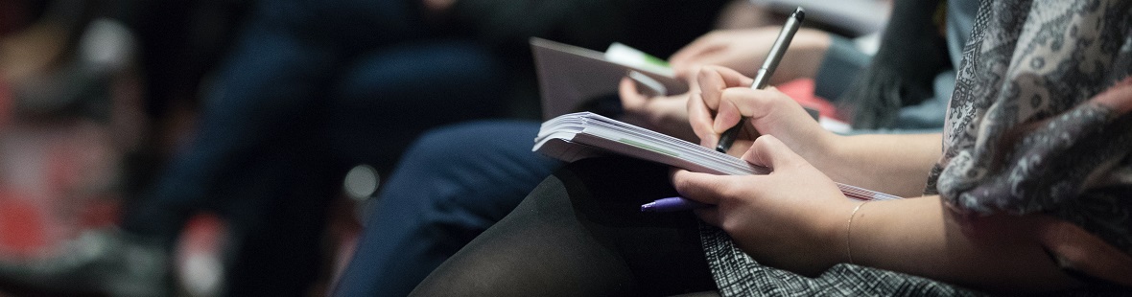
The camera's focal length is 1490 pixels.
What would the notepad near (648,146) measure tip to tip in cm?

26.6 cm or so.

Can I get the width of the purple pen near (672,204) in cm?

Looks like 1.0 cm.

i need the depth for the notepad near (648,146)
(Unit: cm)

Looks like 107.4 cm.

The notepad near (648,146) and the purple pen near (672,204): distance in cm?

Best guess: 5.0 cm.

